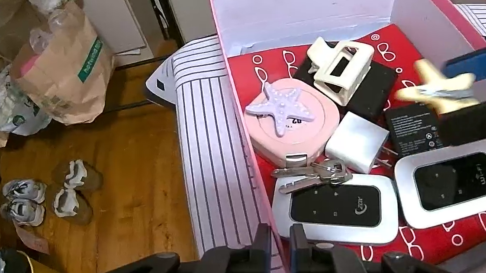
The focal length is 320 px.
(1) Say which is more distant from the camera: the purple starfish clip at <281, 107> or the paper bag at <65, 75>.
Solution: paper bag
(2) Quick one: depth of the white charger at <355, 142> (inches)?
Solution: 10.1
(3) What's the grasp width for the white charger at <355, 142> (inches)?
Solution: 1.6
